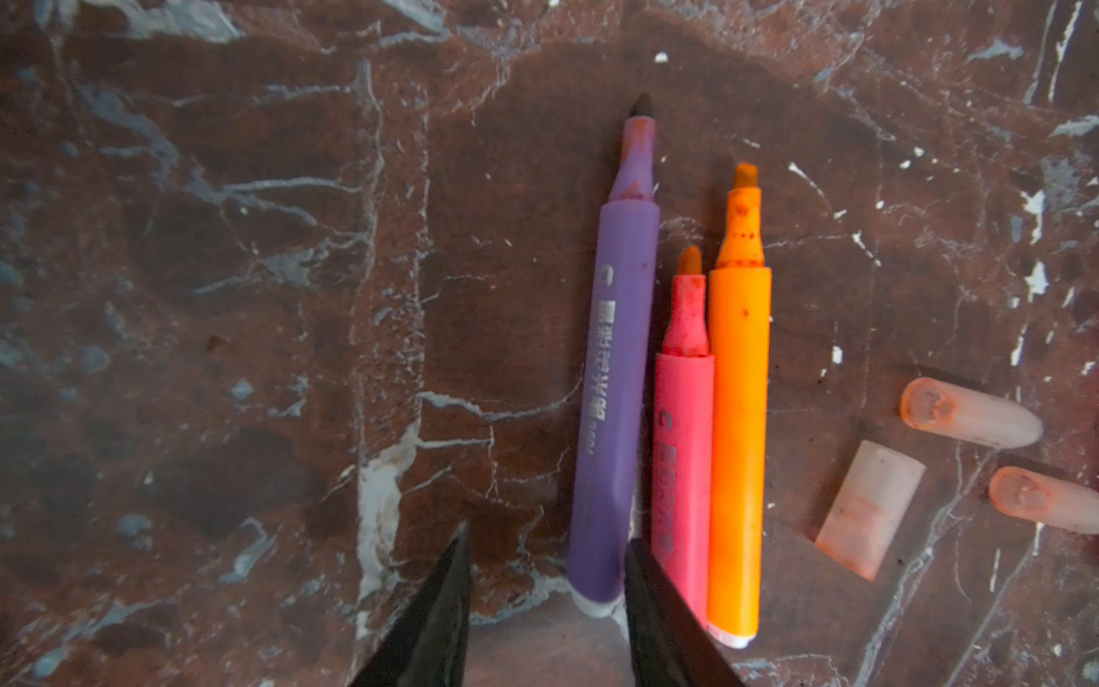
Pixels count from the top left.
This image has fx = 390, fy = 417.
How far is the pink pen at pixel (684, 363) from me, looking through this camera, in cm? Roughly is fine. Approximately 10 cm.
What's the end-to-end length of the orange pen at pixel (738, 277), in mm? Approximately 123 mm.
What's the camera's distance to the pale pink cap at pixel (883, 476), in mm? I'd say 114 mm.
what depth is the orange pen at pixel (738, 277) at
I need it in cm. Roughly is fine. It's 10 cm away.
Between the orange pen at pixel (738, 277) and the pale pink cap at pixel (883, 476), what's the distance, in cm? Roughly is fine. Approximately 7 cm.
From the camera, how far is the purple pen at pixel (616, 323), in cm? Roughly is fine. Its depth is about 9 cm.
